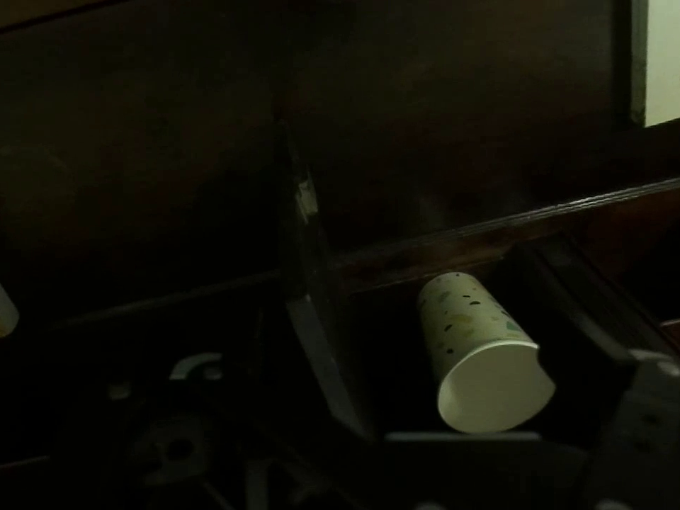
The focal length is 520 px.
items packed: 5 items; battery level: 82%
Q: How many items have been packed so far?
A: 5 items
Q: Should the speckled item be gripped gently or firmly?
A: Gently
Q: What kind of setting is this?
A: It is a dimly lit, dark space with a dark panel standing up in it.
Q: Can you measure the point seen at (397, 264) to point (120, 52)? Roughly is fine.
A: It's about 0.27 meters.
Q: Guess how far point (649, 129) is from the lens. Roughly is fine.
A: It's about 0.41 meters away.
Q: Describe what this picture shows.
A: A pale paper cup with dark and coloured specks lies on its side in a dim, dark space, with dark gripper parts along the bottom of the view.
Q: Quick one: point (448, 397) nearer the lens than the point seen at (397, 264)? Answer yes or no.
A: Yes.
